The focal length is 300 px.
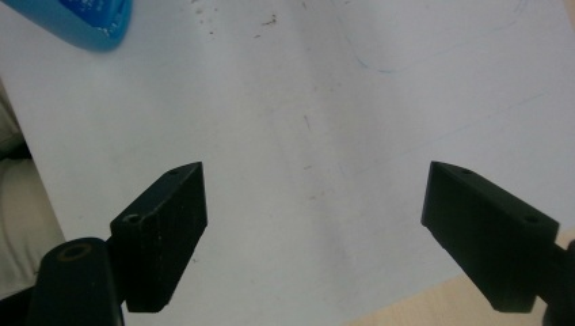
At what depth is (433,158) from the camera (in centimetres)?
26.7

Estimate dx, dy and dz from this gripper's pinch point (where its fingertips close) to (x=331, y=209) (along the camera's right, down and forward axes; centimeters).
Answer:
(3.2, 3.3, 15.2)

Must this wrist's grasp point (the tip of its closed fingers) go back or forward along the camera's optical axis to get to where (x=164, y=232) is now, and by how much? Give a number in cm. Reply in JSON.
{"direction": "back", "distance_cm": 4.0}

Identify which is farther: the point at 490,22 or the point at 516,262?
the point at 490,22

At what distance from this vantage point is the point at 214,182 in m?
0.261

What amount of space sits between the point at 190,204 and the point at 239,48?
0.682 ft

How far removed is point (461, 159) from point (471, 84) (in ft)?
0.226

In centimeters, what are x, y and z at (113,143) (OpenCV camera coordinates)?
(-15.3, -1.8, 25.8)

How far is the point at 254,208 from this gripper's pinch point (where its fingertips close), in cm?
15.8

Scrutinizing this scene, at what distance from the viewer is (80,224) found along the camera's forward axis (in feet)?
0.845

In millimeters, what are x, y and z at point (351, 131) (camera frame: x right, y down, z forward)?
(59, -29, 264)

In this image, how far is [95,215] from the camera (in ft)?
0.847

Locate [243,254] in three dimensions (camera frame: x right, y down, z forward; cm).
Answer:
(-3.8, 8.1, 26.2)

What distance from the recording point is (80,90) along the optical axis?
258mm

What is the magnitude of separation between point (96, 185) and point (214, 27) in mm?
174

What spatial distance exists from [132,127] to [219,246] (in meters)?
0.131

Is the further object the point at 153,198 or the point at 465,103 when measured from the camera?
the point at 465,103

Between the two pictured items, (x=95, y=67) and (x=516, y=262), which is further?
(x=95, y=67)

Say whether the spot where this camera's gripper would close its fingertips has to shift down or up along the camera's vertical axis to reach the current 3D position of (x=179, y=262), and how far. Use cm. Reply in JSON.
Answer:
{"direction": "down", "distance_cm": 1.9}

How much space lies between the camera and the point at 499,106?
26.9 centimetres

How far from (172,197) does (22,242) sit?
43.6cm

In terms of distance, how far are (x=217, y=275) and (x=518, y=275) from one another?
23.7cm

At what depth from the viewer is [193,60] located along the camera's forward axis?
10.24 inches

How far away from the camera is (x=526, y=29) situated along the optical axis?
0.269 m

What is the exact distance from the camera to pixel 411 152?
0.266 metres
